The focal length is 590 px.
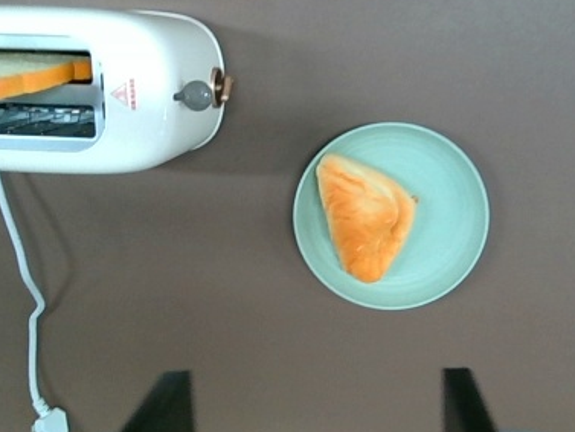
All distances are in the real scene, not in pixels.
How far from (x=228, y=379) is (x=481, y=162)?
375 millimetres

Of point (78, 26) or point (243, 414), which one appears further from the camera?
point (243, 414)

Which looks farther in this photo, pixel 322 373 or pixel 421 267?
pixel 322 373

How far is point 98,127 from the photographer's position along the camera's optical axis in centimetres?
47.5

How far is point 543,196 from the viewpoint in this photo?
0.581 meters

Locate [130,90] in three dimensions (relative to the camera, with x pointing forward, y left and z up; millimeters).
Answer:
(460, 119, 96)

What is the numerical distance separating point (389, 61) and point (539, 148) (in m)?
0.176

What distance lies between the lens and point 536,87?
554 millimetres

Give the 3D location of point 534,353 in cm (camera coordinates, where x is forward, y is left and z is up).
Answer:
(63.0, -27.2, -15.2)

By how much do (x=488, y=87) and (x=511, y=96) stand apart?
0.025 m

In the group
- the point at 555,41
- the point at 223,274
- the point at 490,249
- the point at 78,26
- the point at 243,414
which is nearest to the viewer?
the point at 78,26

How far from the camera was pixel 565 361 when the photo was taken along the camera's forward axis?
2.055ft

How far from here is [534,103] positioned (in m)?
0.558

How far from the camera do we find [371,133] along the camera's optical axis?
584 millimetres

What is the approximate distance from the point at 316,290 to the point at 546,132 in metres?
0.296

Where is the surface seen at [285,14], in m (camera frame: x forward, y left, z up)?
(0.577, 0.001, 0.201)

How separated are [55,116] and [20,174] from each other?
206 millimetres

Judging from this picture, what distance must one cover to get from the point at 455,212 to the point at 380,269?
9.7 cm

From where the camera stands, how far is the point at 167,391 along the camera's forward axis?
5.32 inches

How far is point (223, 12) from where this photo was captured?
0.587 metres

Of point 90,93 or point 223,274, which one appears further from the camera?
point 223,274

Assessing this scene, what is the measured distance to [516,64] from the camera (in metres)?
0.551

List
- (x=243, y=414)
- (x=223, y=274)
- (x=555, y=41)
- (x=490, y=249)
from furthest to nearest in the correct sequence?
(x=243, y=414), (x=223, y=274), (x=490, y=249), (x=555, y=41)
